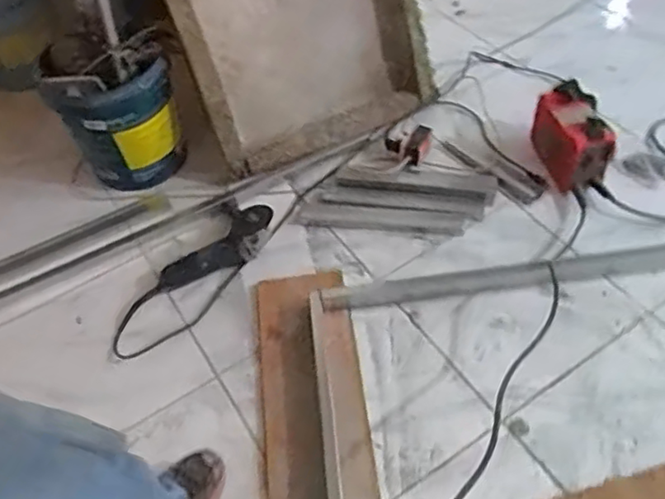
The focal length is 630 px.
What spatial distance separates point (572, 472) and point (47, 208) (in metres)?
1.644

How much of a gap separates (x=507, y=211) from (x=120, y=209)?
111.0 cm

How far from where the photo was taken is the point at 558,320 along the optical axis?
1.443 metres

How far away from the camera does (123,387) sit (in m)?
1.420

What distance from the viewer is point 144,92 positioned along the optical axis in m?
1.670

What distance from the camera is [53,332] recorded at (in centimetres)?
155.8

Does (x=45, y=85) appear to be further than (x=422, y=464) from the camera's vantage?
Yes

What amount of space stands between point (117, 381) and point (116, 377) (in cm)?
1.8

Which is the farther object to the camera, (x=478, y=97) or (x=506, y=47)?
(x=506, y=47)

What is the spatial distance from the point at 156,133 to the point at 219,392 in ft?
2.494

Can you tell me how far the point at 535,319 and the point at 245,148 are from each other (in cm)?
91.1

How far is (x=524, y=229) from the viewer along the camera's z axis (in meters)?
1.632

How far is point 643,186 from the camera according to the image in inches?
67.39

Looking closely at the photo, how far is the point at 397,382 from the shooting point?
1367 millimetres

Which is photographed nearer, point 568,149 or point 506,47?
point 568,149

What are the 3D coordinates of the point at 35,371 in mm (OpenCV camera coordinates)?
(-683, 280, 1443)

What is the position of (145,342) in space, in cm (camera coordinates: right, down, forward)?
(-45.1, 22.4, 151.6)

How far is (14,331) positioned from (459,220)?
3.796 feet

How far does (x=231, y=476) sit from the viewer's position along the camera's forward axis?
126.6 cm

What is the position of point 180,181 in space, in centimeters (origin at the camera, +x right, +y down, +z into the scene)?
(-45.2, -20.2, 186.4)

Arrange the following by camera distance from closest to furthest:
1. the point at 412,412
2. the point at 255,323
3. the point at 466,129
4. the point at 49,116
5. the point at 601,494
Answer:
the point at 601,494 → the point at 412,412 → the point at 255,323 → the point at 466,129 → the point at 49,116

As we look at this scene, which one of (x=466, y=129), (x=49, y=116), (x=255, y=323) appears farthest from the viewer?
(x=49, y=116)

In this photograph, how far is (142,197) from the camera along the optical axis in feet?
6.105
